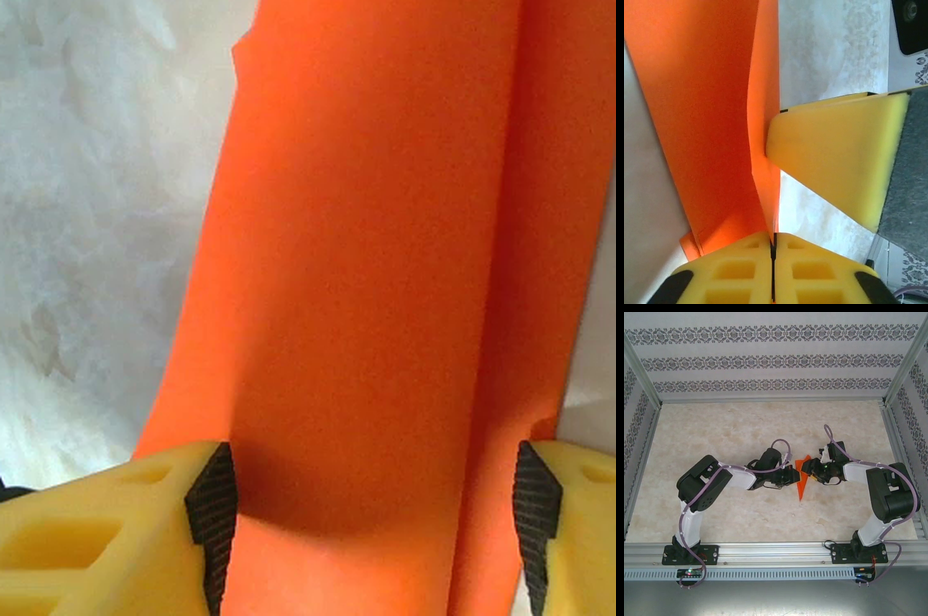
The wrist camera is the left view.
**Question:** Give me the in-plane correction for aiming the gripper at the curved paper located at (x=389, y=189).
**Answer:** right: 0.2 cm, then up: 4.1 cm

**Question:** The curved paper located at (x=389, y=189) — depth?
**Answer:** 8.2 cm

